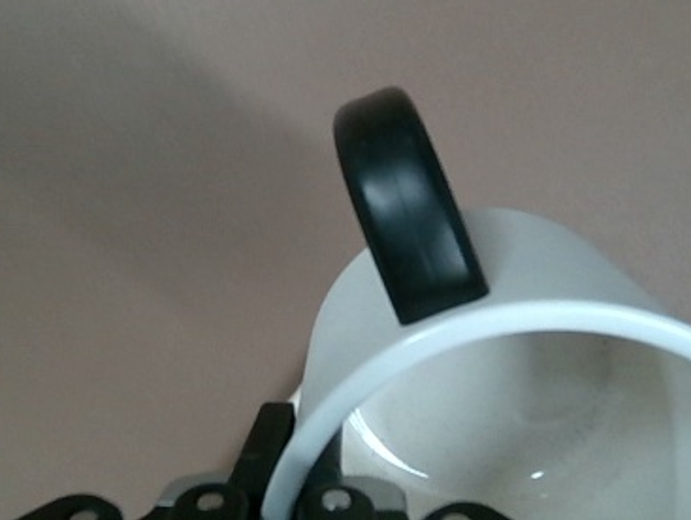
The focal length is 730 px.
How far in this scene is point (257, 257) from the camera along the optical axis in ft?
1.30

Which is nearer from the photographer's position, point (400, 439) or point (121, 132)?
point (400, 439)

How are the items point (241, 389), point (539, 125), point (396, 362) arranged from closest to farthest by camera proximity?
point (396, 362) → point (539, 125) → point (241, 389)

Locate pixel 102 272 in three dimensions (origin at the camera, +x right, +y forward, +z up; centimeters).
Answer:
(-13.3, 40.1, -0.6)

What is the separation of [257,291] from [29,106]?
16.1 cm

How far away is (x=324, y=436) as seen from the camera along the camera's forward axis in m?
0.12

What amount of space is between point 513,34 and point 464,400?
242 millimetres

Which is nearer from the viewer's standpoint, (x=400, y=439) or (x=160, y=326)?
(x=400, y=439)

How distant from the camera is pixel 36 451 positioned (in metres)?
0.42

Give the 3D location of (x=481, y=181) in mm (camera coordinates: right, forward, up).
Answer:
(72, 385, 42)

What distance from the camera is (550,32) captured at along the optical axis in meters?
0.37

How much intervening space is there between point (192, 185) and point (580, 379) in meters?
0.26

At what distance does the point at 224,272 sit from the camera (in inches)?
15.67

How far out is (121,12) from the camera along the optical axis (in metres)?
0.38

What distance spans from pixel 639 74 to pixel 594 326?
1.006 ft

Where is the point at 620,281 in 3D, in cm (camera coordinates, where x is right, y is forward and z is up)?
(4.9, 13.0, -0.4)

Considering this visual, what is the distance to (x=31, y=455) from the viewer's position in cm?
41.6

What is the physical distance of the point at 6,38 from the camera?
1.273 feet

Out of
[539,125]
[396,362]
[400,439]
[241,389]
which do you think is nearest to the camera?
[396,362]

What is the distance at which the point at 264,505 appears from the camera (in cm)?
12.9

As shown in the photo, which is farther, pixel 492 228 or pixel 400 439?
pixel 400 439

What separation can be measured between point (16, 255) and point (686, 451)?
35.5 centimetres

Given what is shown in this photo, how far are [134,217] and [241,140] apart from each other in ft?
0.24
